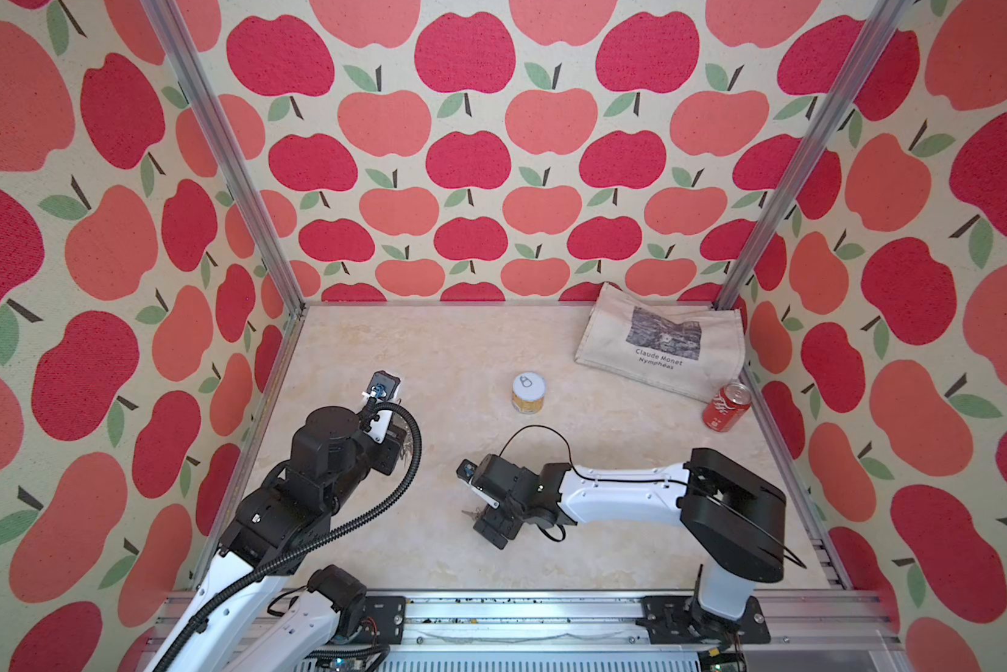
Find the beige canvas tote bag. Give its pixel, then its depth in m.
(616, 335), 1.060 m
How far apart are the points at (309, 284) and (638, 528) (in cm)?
101.6
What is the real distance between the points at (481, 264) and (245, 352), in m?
0.614
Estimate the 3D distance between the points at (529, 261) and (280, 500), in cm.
87.2
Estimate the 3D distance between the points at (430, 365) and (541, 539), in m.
0.483
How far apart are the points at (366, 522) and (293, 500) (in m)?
0.088
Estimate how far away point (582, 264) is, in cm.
119.1
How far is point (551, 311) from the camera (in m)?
1.233
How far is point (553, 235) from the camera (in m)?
1.128
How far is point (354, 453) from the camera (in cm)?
50.8
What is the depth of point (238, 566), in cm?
43.9
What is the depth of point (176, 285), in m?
0.812
